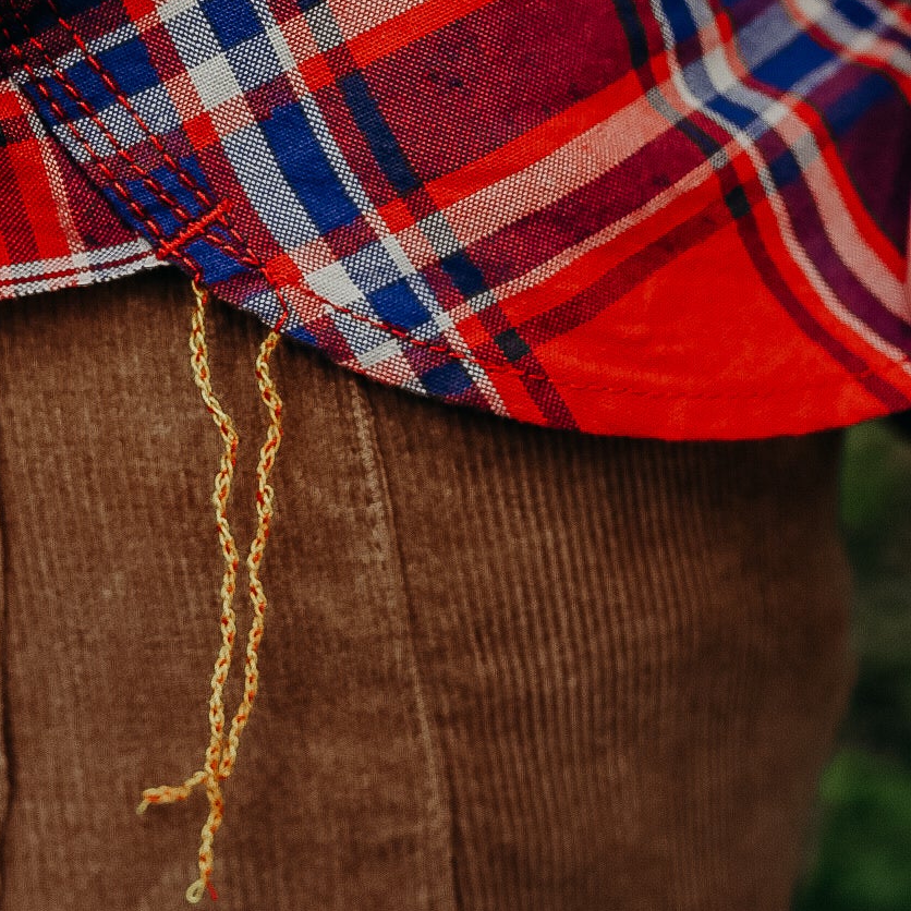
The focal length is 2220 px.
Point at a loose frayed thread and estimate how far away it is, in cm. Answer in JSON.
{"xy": [228, 590], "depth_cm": 44.1}
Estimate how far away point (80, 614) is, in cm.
45.1
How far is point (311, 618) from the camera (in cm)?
45.3
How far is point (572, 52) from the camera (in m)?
0.443
